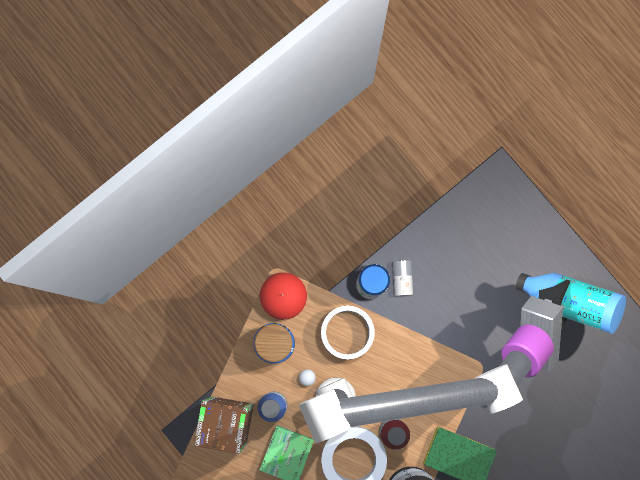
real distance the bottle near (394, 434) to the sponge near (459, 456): 0.15 metres.
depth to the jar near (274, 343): 1.98 metres.
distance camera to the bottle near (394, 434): 1.96 metres.
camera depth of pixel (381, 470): 2.02 metres.
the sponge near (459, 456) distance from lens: 2.03 metres.
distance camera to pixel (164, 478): 2.67 metres.
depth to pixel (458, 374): 2.08 metres.
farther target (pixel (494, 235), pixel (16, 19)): Pixel (16, 19).
